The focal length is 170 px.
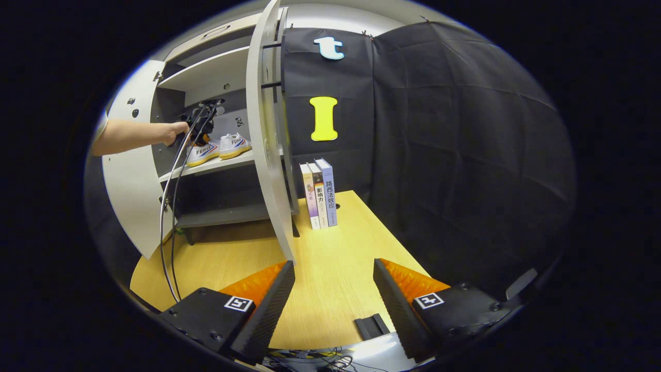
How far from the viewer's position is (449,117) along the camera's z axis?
0.51 meters

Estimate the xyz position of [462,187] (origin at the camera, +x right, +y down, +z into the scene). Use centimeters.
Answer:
(57.5, -1.4, 54.8)

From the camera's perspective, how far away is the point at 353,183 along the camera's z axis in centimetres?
109.0

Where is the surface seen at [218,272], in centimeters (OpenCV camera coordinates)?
(-35.9, 29.8, 36.5)

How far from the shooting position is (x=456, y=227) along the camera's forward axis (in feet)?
1.95

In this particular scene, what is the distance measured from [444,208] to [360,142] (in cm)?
66.2

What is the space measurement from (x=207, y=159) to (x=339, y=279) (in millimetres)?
575

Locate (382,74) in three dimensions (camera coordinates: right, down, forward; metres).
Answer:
(0.323, -0.830, 0.749)

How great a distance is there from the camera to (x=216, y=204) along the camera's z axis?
55.3cm

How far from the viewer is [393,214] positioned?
1.01m

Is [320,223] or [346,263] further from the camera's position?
[320,223]

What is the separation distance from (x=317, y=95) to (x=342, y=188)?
66.3cm

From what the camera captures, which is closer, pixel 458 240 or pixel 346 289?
pixel 346 289

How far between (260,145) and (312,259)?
1.314 feet

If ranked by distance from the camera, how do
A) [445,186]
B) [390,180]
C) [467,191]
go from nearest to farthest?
[467,191], [445,186], [390,180]

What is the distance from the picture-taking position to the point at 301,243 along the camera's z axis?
0.52 m

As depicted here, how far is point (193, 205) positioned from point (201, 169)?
0.32 meters

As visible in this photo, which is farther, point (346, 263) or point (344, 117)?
point (344, 117)

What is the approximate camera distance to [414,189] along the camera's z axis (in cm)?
81.9

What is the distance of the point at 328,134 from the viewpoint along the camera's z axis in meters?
0.87

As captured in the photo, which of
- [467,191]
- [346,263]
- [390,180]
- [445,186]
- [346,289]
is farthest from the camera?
[390,180]

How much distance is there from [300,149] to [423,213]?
0.77m

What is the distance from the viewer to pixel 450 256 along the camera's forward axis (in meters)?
0.62
